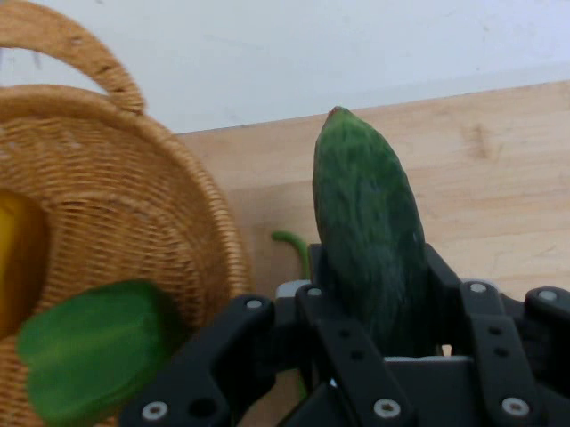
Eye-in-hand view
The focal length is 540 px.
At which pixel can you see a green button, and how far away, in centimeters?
This photo doesn't show any green button.
Need to know if the cucumber is further from the camera than the surface at (281, 230).
No.
Looking at this photo, what's the depth of the surface at (321, 154)? Use a full sentence.
The surface at (321, 154) sits 18.1 cm from the camera.
